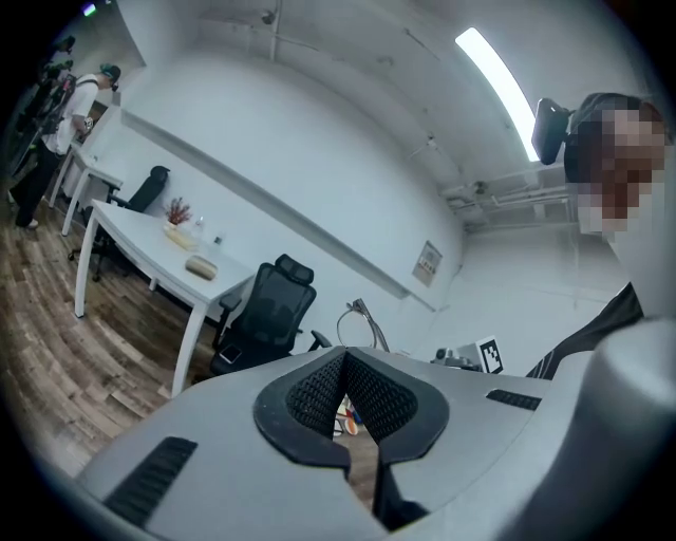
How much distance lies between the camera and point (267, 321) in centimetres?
108.0

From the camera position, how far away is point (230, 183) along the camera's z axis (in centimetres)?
130.0

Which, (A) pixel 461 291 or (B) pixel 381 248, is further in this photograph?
(A) pixel 461 291

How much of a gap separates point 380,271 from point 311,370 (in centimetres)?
179.3

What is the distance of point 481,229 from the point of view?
2.119 m

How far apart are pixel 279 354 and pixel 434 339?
6.877 feet

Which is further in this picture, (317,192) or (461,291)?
(461,291)

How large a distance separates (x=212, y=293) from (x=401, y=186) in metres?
2.144

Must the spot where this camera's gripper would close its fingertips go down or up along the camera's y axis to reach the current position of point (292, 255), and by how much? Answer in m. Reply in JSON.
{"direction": "up", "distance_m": 0.203}

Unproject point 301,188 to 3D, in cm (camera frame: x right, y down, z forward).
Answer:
(-37.5, -78.6, 142.0)

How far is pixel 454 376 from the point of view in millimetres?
62

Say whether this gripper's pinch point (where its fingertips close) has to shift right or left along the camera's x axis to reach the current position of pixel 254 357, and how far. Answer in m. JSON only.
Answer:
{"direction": "left", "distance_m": 0.512}

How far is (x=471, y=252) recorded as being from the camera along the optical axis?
7.267 feet

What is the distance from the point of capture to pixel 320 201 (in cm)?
149.6

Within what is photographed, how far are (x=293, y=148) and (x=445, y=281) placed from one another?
2.686 metres

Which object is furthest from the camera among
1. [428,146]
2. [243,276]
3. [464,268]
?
[464,268]

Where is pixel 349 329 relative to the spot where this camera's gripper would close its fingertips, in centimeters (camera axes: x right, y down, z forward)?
(9.7, 67.2, 176.5)

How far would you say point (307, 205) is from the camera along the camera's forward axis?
145.6 centimetres

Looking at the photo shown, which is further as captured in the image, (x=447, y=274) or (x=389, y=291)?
(x=447, y=274)

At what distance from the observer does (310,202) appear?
1460 millimetres

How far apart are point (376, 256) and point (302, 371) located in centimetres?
174.5

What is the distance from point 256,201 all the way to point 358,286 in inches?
57.14

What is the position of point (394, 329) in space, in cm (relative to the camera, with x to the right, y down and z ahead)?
(73.1, 80.4, 202.3)

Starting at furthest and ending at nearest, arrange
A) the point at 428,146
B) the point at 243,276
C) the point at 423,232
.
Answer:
1. the point at 423,232
2. the point at 428,146
3. the point at 243,276

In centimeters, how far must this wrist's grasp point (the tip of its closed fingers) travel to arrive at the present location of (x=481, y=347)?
20.5

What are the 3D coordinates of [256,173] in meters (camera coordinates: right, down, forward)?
(-0.787, -0.899, 1.256)

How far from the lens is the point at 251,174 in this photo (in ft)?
4.082
